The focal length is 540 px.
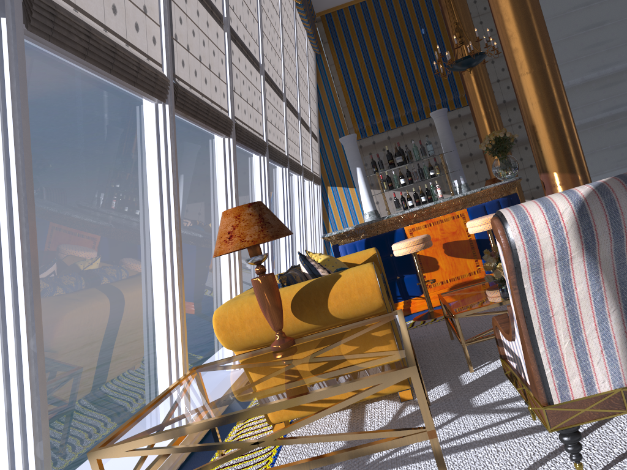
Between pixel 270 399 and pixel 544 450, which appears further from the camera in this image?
pixel 270 399

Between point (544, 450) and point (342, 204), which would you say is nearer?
point (544, 450)

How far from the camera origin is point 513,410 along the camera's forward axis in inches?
102

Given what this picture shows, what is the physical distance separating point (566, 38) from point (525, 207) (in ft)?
38.4

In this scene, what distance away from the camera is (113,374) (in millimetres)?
20068

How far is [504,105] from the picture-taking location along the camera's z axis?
39.3 ft

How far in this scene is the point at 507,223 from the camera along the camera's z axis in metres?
1.68

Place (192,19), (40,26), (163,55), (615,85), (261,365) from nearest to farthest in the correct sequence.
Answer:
(261,365), (40,26), (163,55), (192,19), (615,85)

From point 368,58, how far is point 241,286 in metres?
8.53

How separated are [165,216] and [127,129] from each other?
20482mm

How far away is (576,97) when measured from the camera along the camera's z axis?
460 inches

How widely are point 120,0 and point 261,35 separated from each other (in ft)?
12.2

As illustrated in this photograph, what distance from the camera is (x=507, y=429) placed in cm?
241

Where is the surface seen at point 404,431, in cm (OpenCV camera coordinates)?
(27, 65, 187)

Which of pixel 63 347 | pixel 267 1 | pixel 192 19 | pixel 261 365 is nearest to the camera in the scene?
pixel 261 365

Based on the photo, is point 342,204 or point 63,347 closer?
point 342,204

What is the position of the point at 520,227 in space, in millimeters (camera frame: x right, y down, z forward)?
(599, -41, 1663)

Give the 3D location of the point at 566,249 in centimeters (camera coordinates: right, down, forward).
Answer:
(74, 3, 166)

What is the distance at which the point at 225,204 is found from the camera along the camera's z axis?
4.95 metres

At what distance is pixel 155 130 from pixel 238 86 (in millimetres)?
2064

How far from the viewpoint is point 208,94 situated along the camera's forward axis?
4.35 m

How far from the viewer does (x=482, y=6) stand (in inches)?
470

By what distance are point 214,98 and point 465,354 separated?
284 centimetres
